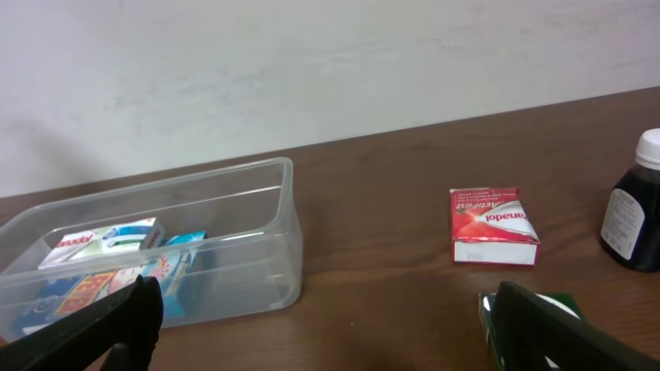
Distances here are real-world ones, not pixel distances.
the spot at pixel 339,168 → the spot at pixel 428,342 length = 12 inches
range the spot at pixel 20,102 to the spot at pixel 266,258 = 25 inches
Euclidean the spot at pixel 221,262–the spot at pixel 509,310 = 9 inches
which farther the spot at pixel 509,310 vs the spot at pixel 221,262 = The spot at pixel 221,262
the spot at pixel 266,258 depth from viewpoint = 11 inches
distance camera to the spot at pixel 428,342 = 10 inches
